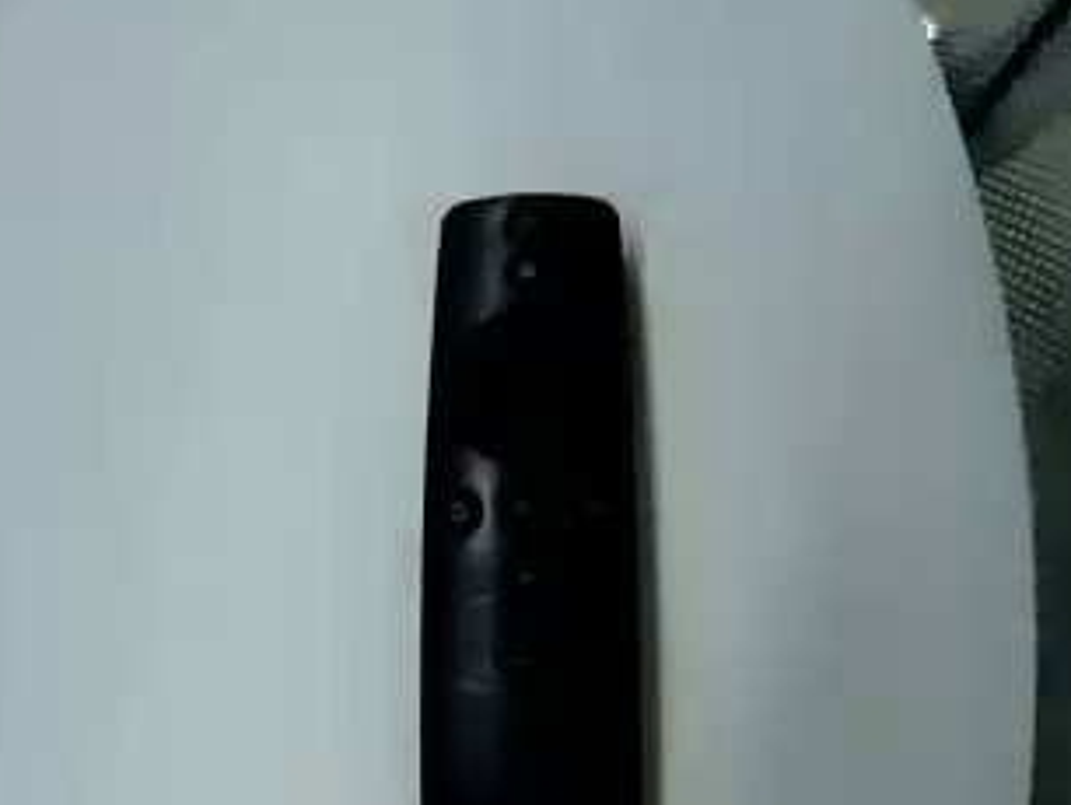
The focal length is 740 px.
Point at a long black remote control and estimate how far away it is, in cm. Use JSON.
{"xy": [533, 768], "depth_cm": 11.0}
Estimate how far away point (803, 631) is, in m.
0.13
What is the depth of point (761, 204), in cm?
15.9
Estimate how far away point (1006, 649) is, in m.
0.13
